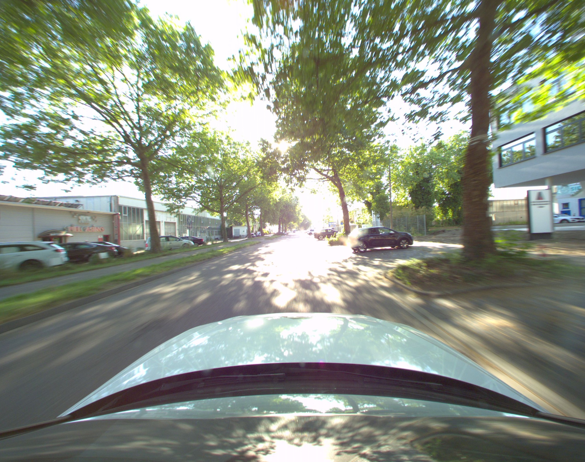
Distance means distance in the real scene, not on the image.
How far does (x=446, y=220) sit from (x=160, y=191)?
54.7 metres

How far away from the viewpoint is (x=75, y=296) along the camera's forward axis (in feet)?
17.3

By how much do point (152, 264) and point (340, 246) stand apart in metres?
12.9

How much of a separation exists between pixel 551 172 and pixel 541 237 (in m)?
6.37

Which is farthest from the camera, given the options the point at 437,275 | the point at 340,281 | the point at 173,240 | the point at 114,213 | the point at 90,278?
the point at 114,213

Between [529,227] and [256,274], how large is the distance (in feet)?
51.9

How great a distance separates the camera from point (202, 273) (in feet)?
27.6

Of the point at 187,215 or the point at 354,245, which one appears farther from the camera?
the point at 187,215

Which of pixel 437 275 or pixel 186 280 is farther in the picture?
pixel 186 280

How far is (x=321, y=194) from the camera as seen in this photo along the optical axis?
25.1 metres

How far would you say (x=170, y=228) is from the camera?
141 ft

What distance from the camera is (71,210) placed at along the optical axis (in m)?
23.9

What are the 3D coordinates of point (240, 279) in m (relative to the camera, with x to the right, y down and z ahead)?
(-1.70, 1.48, 6.64)

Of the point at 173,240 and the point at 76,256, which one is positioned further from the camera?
the point at 173,240

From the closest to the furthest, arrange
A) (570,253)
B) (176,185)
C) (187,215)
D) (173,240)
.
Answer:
(570,253) → (173,240) → (176,185) → (187,215)

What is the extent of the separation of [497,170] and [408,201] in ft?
112

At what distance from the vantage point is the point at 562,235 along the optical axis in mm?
12606

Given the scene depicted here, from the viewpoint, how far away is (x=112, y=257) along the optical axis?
1250cm

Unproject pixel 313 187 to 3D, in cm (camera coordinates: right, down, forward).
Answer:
(185, -470, 2448)

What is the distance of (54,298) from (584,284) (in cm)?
1132

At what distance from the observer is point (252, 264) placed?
31.1ft

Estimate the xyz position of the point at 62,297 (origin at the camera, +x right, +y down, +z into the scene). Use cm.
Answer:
(-548, 156, 511)

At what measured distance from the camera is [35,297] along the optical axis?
477 cm
